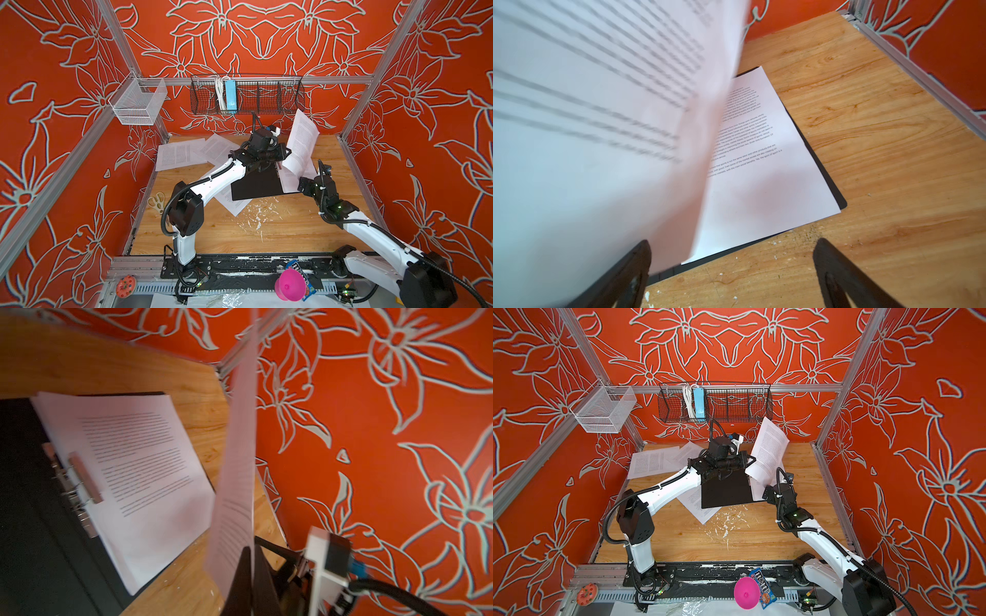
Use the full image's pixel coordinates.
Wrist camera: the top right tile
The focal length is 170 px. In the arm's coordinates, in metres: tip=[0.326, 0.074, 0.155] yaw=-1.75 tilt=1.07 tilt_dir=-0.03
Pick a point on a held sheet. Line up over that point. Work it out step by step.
Held sheet: at (599, 106)
Where the gripper would land: (763, 259)
Offset right in the image: about -0.049 m
Offset up in the image: about 0.054 m
Image right, in the arm's axes = (cos(yaw), sin(yaw)) = (cos(-1.75), sin(-1.75)) = (-0.178, -0.984)
Image up, in the arm's axes = (-sin(yaw), cos(yaw)) = (0.984, -0.178)
Move = offset right * image right + offset up * image up = -0.049 * (-0.178, -0.984) + 0.054 * (0.984, -0.178) = (0.062, 0.039) m
Goal = tip + move = (0.326, 0.074) + (0.062, 0.039) = (0.388, 0.113) m
Length of the move = sqrt(0.062^2 + 0.039^2) = 0.073 m
Already lined up (within 0.02 m)? 0.073 >= 0.02, so no
